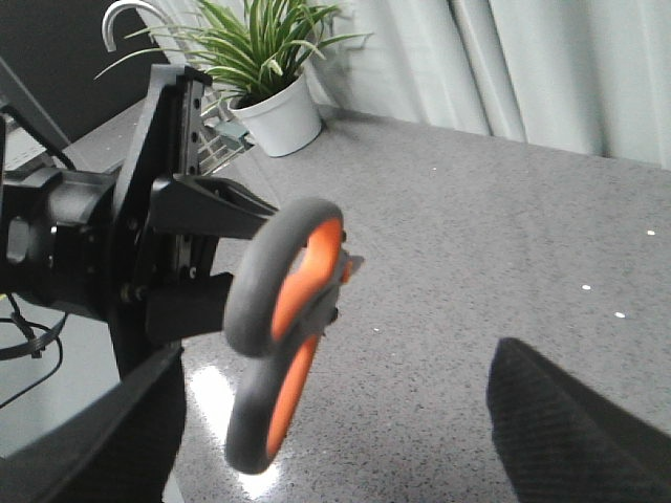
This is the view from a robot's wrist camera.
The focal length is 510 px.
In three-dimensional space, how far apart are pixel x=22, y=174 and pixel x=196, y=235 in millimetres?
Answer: It comes to 66mm.
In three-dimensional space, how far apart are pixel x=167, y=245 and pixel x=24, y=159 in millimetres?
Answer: It comes to 61mm.
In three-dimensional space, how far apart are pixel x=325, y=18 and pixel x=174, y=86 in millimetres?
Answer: It comes to 862mm.
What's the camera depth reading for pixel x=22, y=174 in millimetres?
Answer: Pixel x=22, y=174 sits about 192mm away.
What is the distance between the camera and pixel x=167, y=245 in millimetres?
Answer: 213mm from the camera.
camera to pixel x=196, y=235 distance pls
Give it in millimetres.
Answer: Its depth is about 205mm.
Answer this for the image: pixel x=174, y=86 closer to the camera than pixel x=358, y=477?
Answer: Yes
